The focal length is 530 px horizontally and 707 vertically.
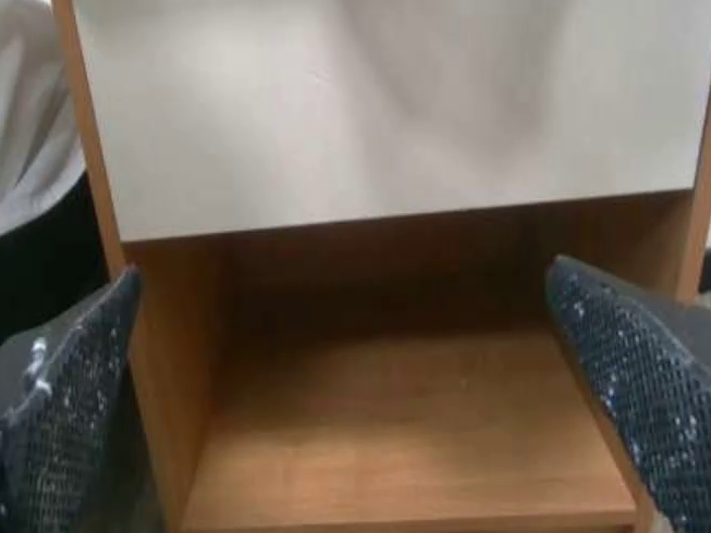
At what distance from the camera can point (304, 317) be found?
2.204ft

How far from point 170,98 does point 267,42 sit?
0.066 meters

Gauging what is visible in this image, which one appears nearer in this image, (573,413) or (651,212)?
(651,212)

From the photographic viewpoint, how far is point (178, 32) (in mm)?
299

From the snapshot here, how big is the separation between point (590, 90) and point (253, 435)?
15.16 inches

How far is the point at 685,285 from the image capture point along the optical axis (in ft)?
1.249

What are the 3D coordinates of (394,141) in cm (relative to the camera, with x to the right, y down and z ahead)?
(2.4, -5.8, 33.1)

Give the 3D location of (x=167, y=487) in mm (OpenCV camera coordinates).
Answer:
(-163, 144, 449)

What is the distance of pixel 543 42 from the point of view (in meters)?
0.313

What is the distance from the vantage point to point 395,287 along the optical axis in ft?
2.304

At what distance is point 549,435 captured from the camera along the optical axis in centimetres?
52.7

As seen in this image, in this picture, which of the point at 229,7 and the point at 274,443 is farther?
the point at 274,443

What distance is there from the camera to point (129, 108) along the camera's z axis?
314 mm

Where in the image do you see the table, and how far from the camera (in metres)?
(389, 113), 0.324 metres

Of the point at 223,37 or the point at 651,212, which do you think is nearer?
the point at 223,37

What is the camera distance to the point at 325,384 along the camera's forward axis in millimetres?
587

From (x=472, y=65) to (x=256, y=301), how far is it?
447mm

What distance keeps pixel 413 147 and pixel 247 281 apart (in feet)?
1.393
